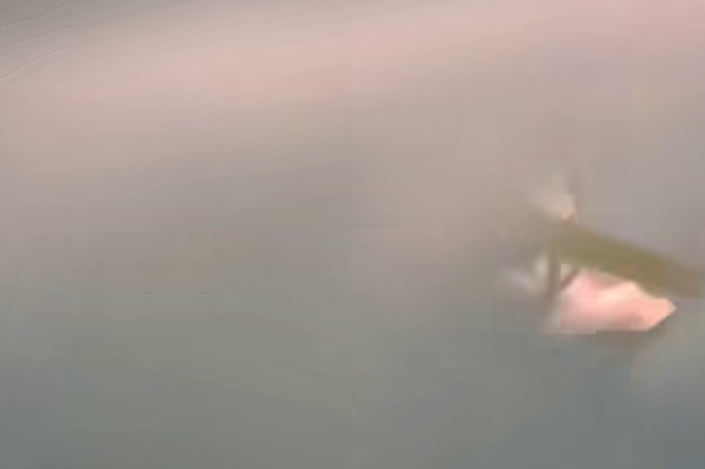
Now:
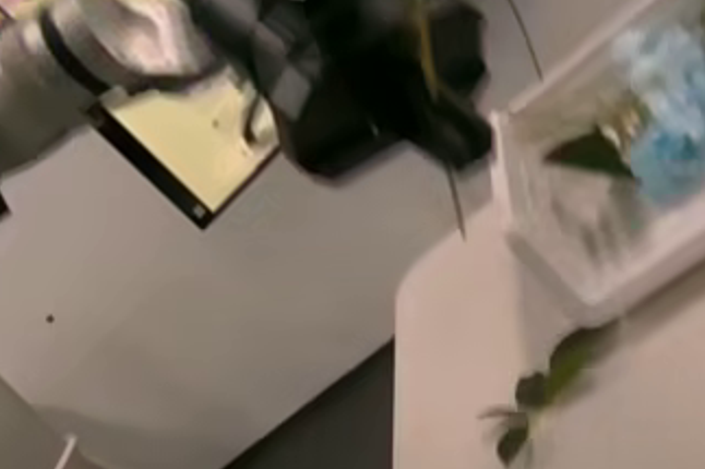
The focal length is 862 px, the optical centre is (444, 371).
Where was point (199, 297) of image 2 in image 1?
out of view
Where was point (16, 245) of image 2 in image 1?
out of view
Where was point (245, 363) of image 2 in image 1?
out of view
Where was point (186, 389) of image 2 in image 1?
out of view
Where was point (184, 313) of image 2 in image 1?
out of view
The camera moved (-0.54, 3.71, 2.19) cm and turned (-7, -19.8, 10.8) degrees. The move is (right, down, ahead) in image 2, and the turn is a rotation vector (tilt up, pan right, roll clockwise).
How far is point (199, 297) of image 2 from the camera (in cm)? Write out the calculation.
Same point in image 1: out of view, so can't triangulate
Estimated depth ≈ 256.8 cm
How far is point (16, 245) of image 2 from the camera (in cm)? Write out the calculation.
Same point in image 1: out of view, so can't triangulate
Estimated depth ≈ 242.6 cm
